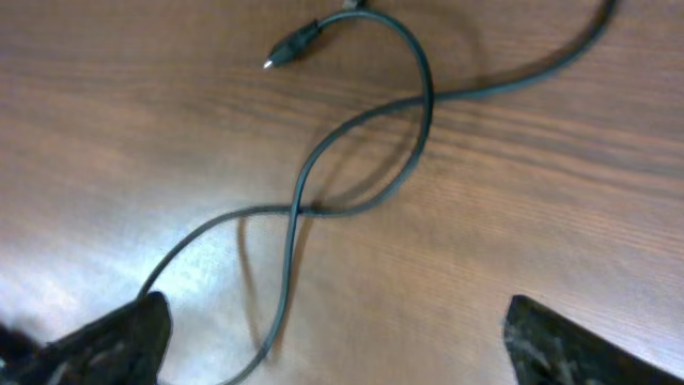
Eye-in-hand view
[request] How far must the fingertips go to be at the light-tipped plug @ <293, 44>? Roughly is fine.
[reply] Looks like 0.20 meters.
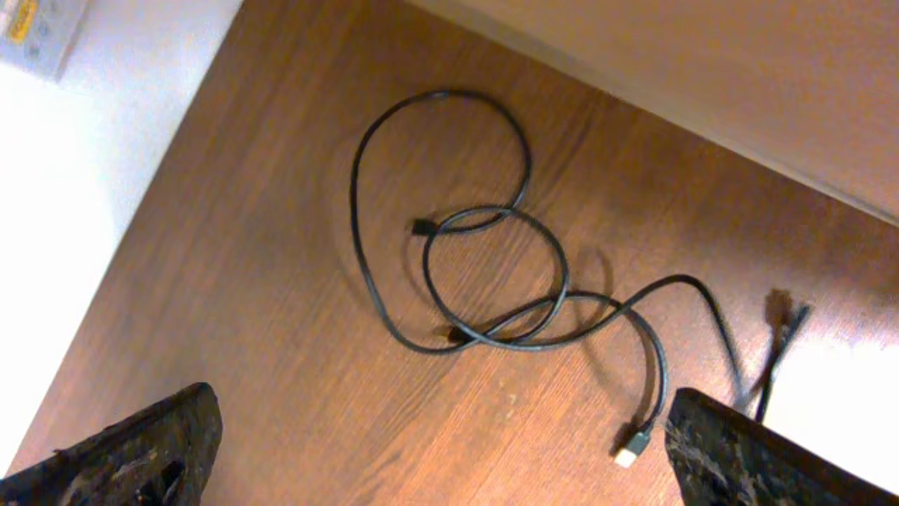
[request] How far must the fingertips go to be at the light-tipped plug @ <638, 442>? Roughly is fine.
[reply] Looks like 0.33 meters.
